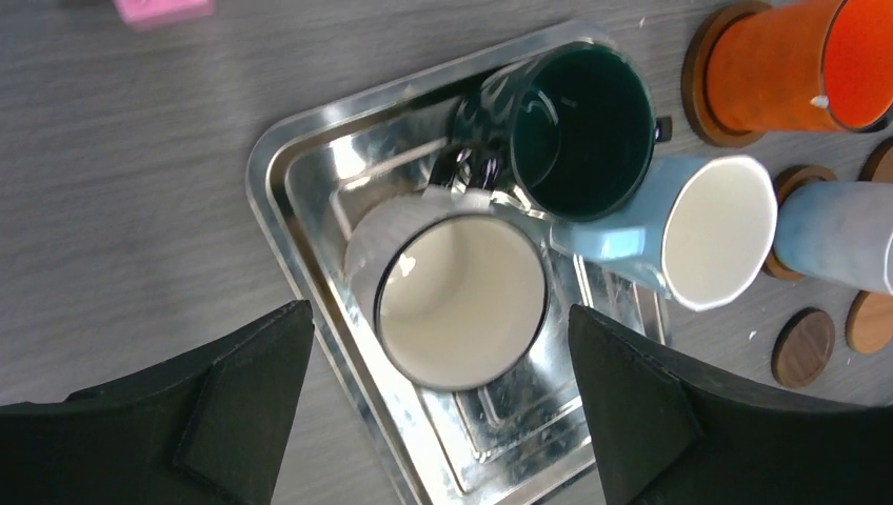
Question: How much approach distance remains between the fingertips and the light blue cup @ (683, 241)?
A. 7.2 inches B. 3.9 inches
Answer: B

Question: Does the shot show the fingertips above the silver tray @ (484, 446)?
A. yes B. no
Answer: A

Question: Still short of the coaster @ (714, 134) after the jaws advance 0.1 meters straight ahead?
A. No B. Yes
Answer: B

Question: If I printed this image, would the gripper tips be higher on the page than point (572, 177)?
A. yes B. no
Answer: B

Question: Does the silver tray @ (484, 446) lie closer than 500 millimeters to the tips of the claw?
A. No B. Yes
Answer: B

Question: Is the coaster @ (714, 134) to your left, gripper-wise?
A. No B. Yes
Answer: A

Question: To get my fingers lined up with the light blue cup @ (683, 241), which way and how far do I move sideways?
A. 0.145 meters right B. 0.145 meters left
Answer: A

